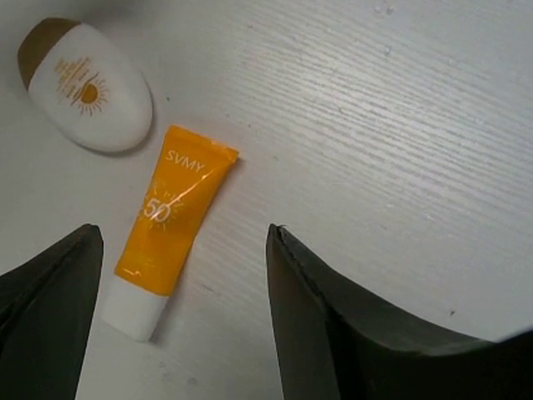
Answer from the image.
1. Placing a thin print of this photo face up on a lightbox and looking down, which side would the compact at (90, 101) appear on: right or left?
left
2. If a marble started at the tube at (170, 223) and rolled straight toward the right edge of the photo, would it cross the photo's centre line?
yes
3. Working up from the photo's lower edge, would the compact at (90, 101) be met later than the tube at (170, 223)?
yes
